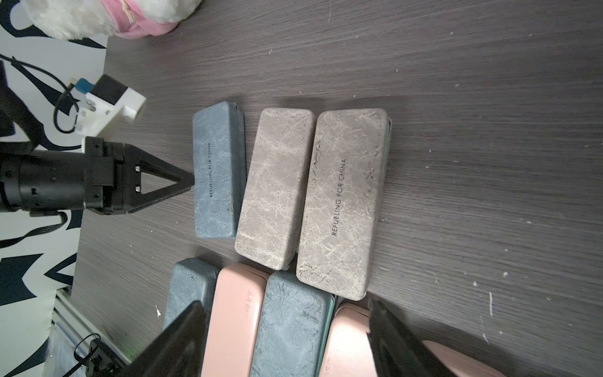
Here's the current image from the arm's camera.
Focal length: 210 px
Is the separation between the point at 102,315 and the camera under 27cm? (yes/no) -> No.
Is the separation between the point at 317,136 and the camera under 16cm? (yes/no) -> No.
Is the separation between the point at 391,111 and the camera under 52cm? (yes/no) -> Yes.
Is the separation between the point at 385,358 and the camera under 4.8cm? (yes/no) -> No.
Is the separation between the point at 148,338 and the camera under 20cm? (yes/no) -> No.
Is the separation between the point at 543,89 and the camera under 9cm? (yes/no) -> No.
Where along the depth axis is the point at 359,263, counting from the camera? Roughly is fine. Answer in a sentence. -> As far as I can tell, the point at 359,263 is 18cm from the camera.
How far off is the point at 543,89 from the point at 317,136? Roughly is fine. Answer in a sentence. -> Measured point to point, the point at 317,136 and the point at 543,89 are 18cm apart.
